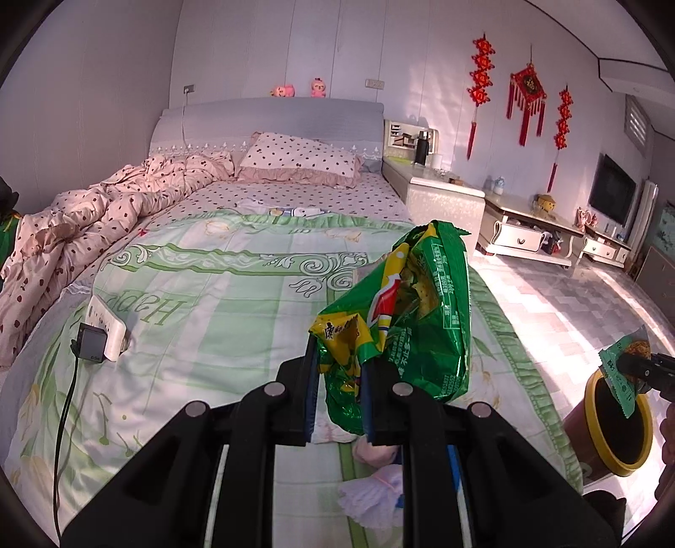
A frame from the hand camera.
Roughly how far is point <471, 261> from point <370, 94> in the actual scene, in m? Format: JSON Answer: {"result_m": 1.65}
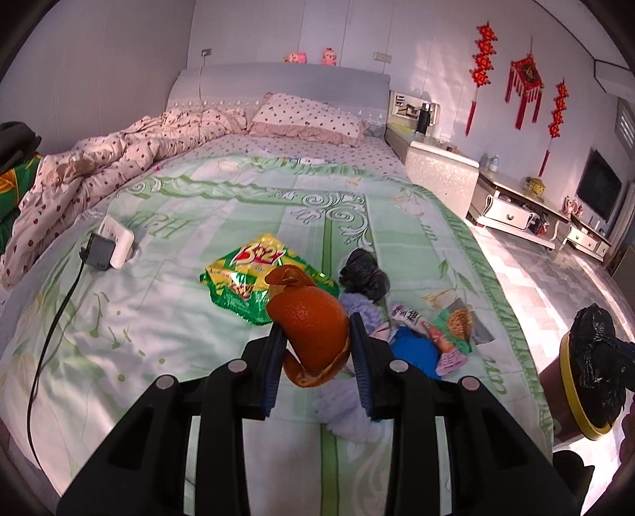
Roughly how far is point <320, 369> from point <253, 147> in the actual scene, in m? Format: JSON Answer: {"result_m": 1.28}
